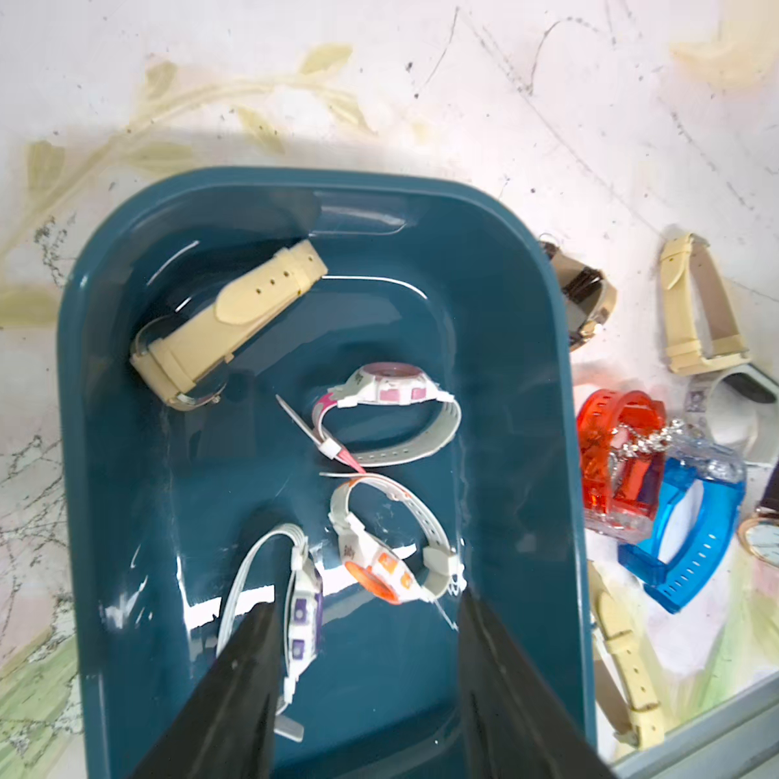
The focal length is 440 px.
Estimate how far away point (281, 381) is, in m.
0.192
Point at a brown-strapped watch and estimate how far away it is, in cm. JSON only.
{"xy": [778, 533], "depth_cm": 26.2}
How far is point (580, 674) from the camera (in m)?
0.165
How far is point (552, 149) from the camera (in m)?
0.244
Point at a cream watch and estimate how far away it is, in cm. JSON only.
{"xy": [687, 263], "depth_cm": 25.1}
